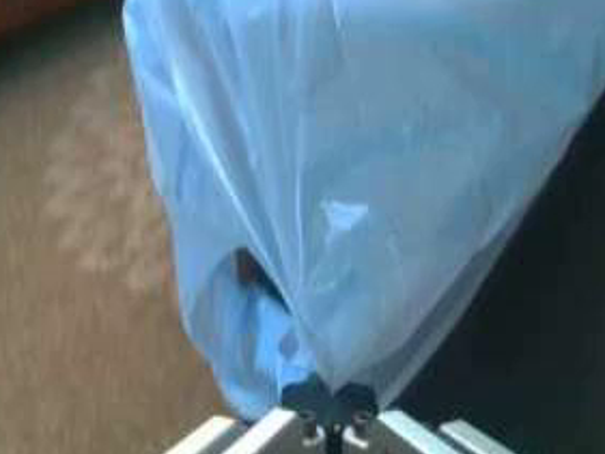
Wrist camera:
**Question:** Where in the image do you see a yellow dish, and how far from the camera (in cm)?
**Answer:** The camera can't see the yellow dish from here.

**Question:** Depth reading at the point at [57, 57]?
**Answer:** 83.4 cm, roughly.

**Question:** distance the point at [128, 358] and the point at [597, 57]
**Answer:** It's about 38.9 cm.

